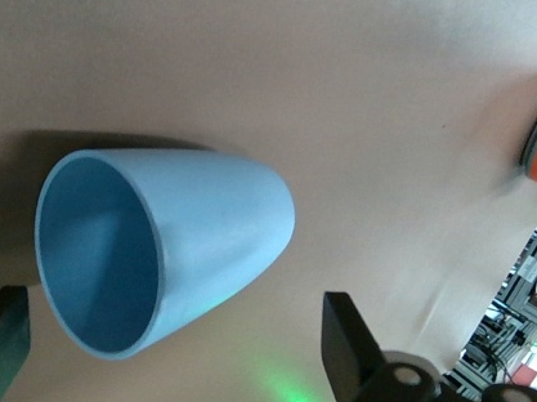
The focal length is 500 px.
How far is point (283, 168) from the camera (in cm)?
32.0
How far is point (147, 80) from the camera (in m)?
0.217
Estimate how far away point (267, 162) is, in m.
0.305
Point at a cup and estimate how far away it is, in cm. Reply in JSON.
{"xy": [204, 228], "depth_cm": 18.8}
